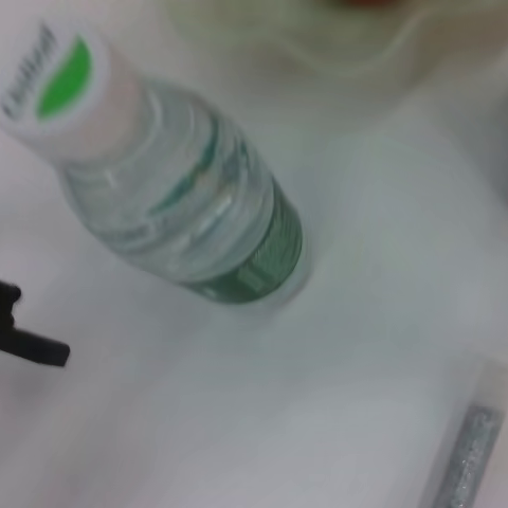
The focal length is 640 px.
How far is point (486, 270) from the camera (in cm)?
29.0
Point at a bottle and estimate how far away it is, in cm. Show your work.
Pixel: (162, 177)
Edges: (106, 244), (203, 100)
Apparent size = sqrt((203 - 106)^2 + (244 - 100)^2) = 174 px
Actual size: about 5.2 cm
Distance from the camera = focal length * actual size / apparent size = 640 * 5.2 / 174 = 19.1 cm
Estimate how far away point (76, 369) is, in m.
0.308
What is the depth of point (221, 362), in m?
0.297
